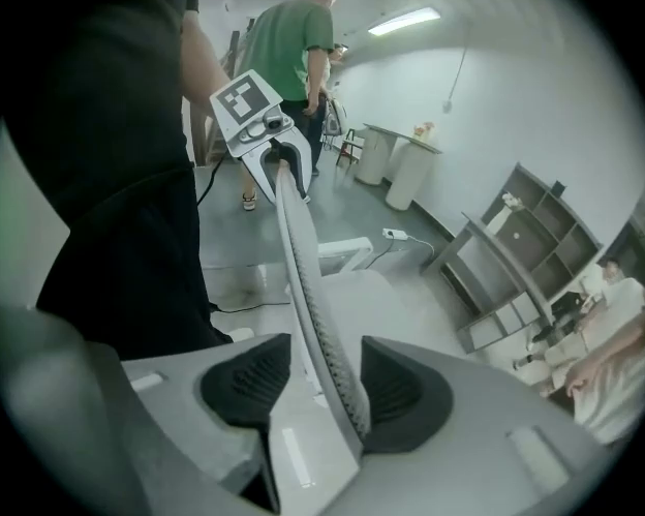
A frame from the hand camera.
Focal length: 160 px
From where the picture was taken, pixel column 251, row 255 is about 884 mm away.
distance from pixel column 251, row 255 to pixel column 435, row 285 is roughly 1662 mm
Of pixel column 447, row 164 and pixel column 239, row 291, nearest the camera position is pixel column 239, row 291.
